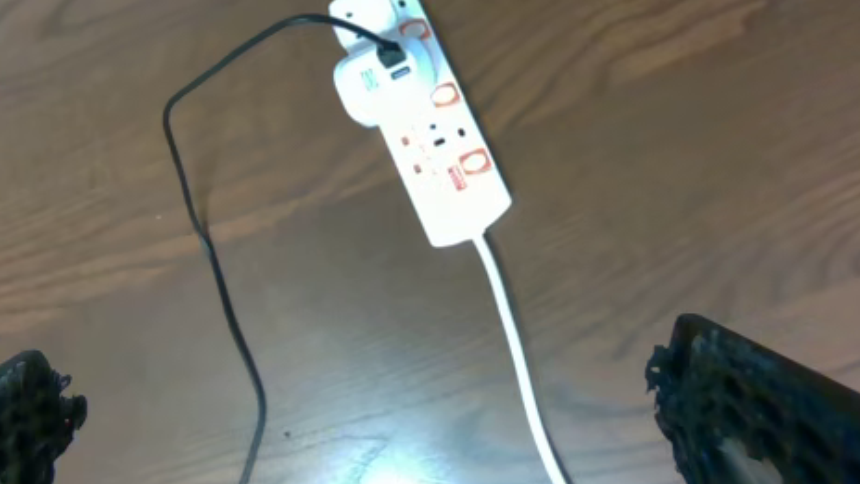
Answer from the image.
- the narrow white power strip at <403, 95> L/R of the gripper: right
- remaining gripper advance to the narrow white power strip at <403, 95>: 13 in
